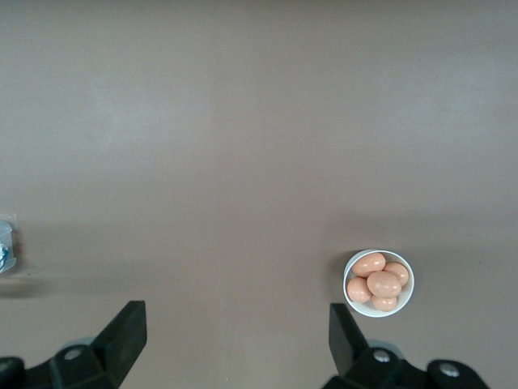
Operator: Width across the orange-brown egg at pixel (x=358, y=292), please.
Robot: approximately 3.4 centimeters
Operator: Report the depth value at the orange-brown egg at pixel (x=358, y=292).
Robot: approximately 52.7 centimeters
